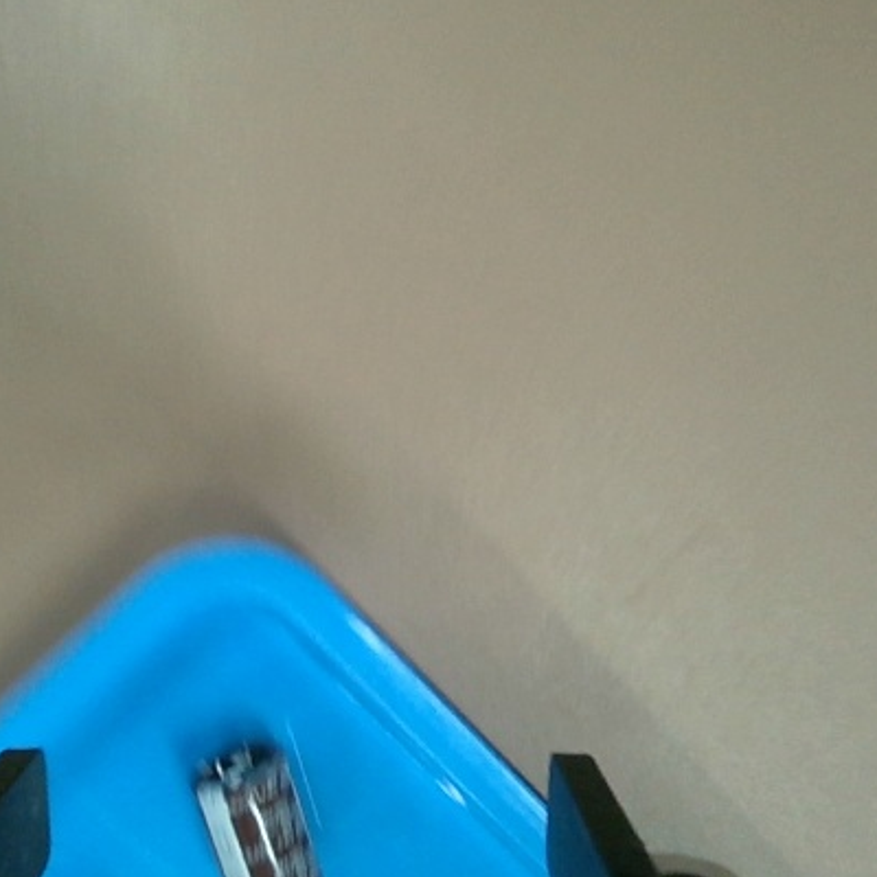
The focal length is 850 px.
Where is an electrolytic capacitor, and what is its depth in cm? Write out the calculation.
Position in the image: (257, 834)
Endpoints: (215, 849), (306, 818)
Apparent size = √((306 − 215)² + (849 − 818)²) = 96 px
Physical size ≈ 2.9 cm
Distance = focal length × physical size / apparent size = 850 × 2.9 / 96 = 25.7 cm
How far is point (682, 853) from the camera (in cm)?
28.2
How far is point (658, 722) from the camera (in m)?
0.276
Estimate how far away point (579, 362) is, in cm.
25.7
